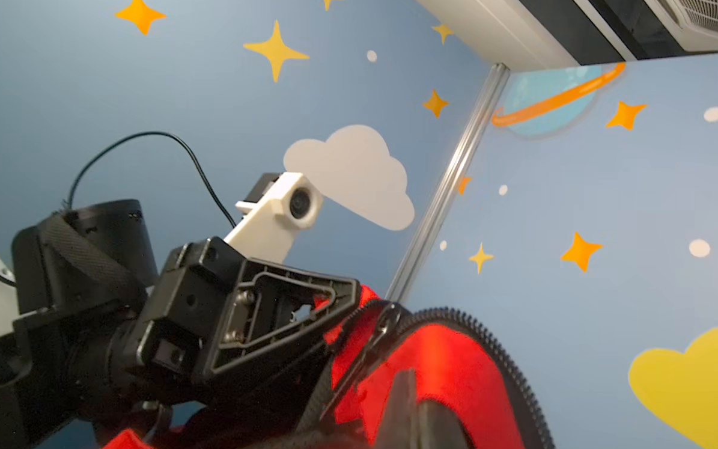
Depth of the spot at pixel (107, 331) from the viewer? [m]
roughly 0.276 meters
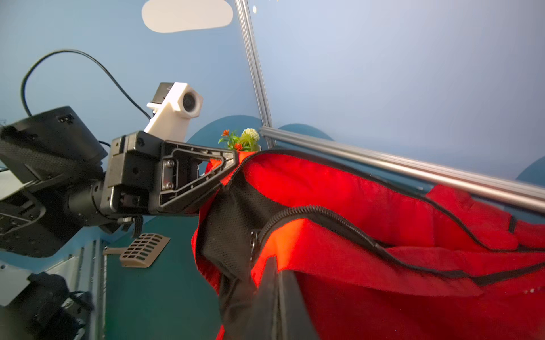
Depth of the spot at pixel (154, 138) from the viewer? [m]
roughly 0.190 meters
